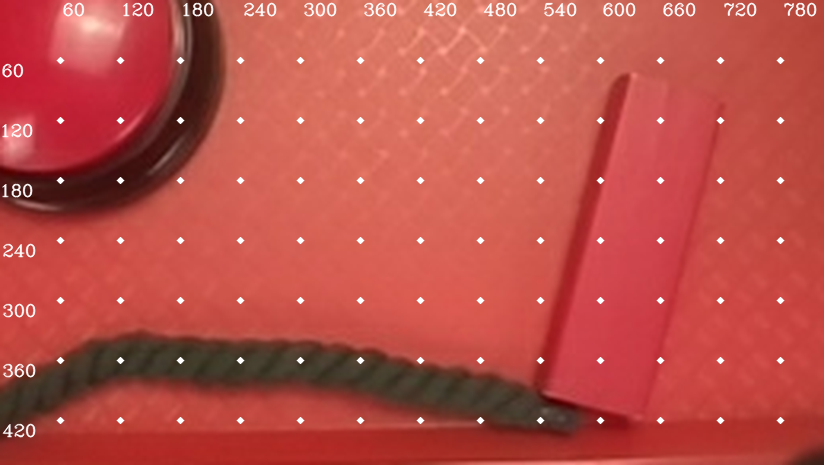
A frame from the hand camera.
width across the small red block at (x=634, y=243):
3.1 cm.
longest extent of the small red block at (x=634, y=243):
9.3 cm.
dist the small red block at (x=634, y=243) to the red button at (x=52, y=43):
16.5 cm.
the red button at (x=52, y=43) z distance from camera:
26.8 cm.
